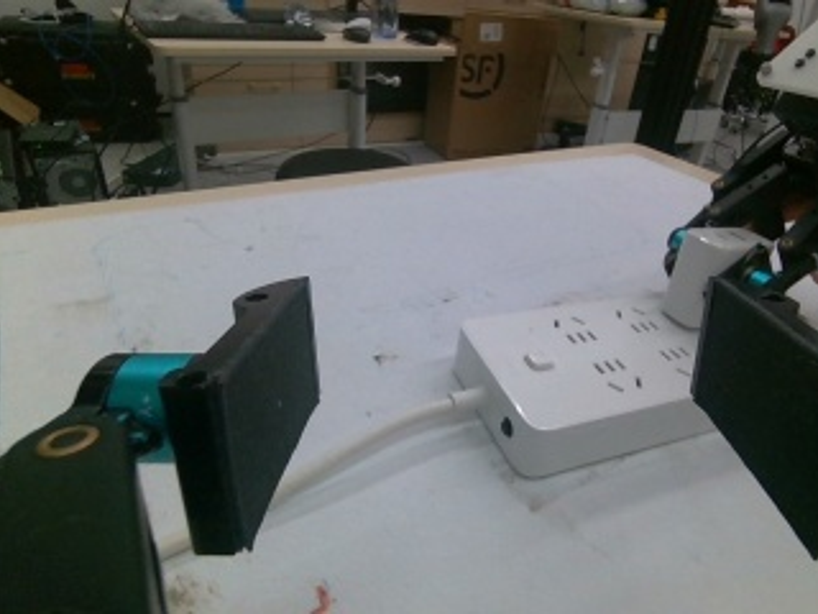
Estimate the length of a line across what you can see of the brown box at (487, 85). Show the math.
Real size ≈ 58.6 cm
Edge pixels: (430, 74), (543, 97)
Size in pixels = √((543 - 430)² + (97 - 74)²) = 115 px
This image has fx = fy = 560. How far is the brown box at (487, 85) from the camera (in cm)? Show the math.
Depth = focal length · real size / size in pixels = 560 · 58.6 / 115 = 285.4 cm
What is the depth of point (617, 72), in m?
2.263
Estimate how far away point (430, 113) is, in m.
2.769
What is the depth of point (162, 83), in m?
2.334
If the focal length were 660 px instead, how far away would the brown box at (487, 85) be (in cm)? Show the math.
Depth = focal length · real size / size in pixels = 660 · 58.6 / 115 = 336.3 cm
